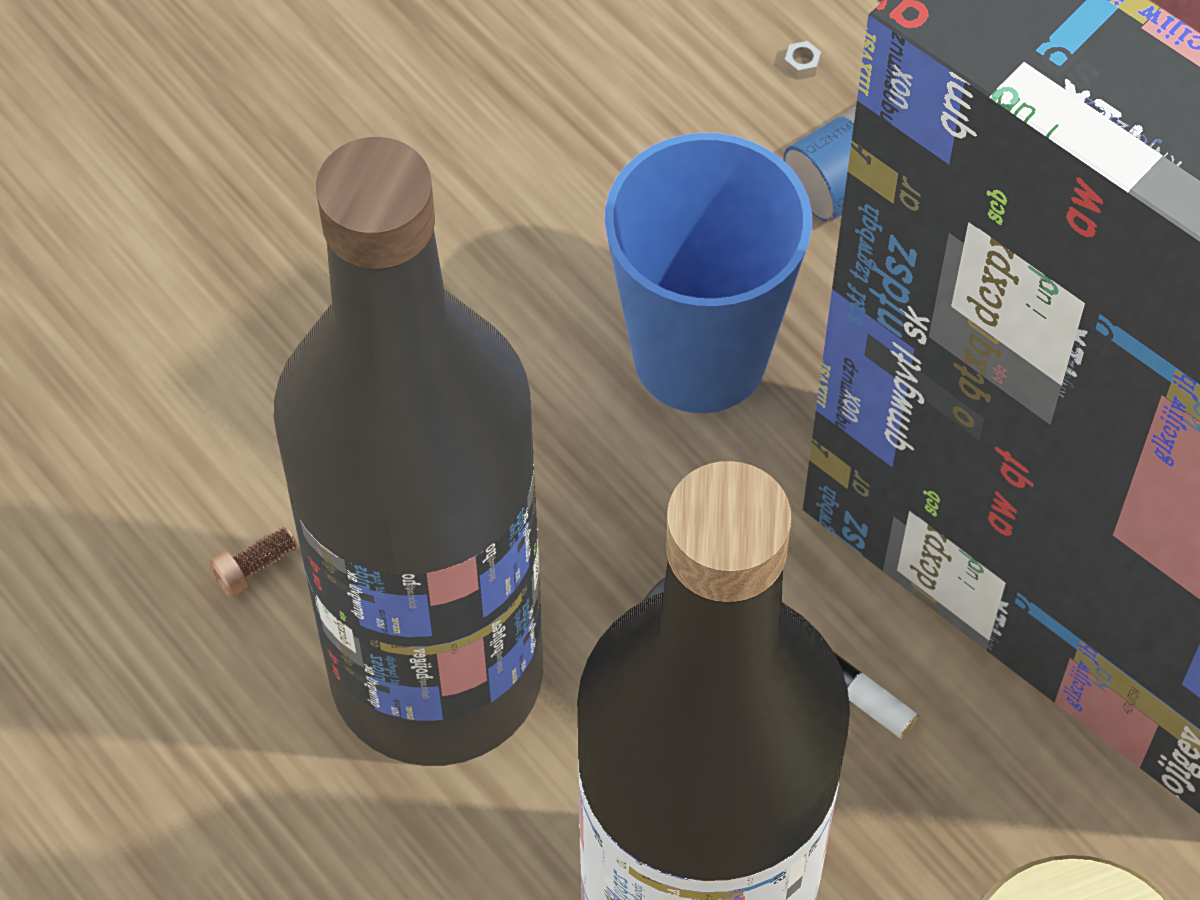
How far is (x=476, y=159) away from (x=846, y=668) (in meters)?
0.260

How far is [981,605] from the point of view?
0.964m

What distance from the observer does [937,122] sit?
0.772 metres

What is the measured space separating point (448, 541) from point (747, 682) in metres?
0.132

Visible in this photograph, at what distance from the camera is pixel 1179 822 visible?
3.137 feet

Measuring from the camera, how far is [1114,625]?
90.5 centimetres

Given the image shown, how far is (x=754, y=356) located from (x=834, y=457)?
5.8 cm

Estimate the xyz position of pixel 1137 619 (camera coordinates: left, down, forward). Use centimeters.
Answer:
(-17.2, 5.4, 89.1)

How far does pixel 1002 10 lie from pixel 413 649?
27.8cm

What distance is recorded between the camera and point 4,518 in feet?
3.327

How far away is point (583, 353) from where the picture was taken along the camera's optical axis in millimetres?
1047

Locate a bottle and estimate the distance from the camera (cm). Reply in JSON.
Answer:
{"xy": [411, 479], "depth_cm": 79.5}

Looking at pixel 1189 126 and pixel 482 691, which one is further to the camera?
pixel 482 691

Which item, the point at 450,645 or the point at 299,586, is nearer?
the point at 450,645

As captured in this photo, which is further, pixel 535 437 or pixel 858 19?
pixel 858 19

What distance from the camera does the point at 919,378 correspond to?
0.882 m

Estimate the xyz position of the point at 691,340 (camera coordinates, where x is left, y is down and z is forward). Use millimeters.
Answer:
(-32, -38, 975)

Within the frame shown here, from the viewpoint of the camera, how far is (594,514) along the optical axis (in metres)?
1.014

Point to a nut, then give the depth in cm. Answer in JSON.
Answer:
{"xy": [805, 52], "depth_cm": 111.0}
